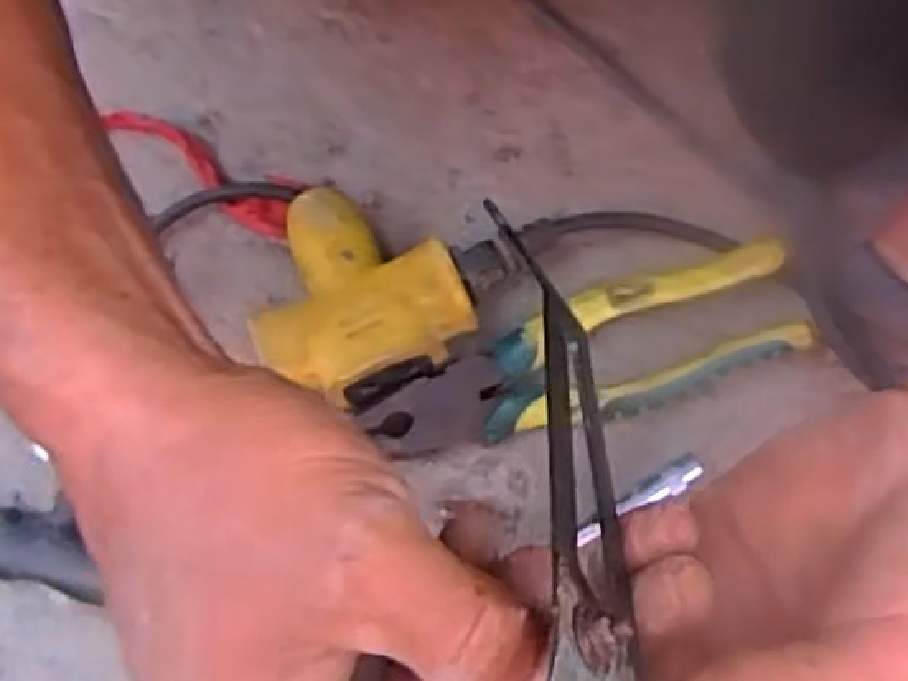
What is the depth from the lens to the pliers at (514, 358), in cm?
44.3
